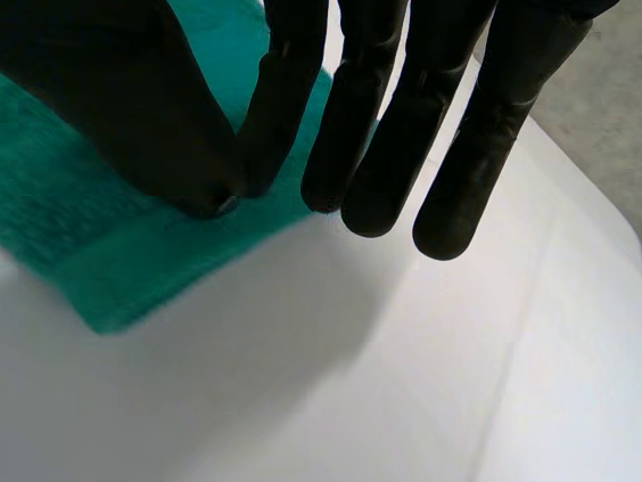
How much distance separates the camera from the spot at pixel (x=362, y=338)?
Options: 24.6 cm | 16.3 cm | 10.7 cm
16.3 cm
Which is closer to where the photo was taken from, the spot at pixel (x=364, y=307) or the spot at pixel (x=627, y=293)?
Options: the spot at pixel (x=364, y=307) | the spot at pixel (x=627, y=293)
the spot at pixel (x=364, y=307)
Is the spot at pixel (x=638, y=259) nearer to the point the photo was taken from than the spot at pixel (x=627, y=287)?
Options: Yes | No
No
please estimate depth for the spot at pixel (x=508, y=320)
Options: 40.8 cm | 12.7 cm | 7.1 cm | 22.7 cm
22.7 cm
